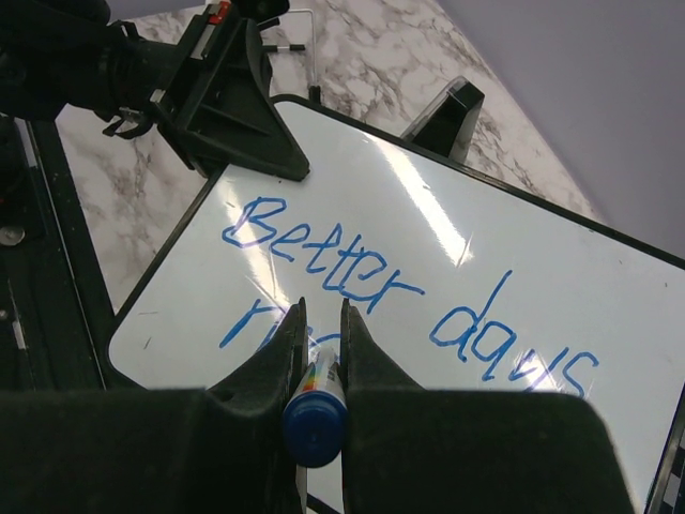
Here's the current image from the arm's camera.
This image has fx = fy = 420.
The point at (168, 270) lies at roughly 24.2 cm from the camera.
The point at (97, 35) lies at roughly 26.2 cm from the camera.
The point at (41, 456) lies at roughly 3.1 cm from the camera.
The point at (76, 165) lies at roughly 57.4 cm from the camera.
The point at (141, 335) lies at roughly 22.7 cm from the camera.
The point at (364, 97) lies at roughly 69.4 cm from the camera.
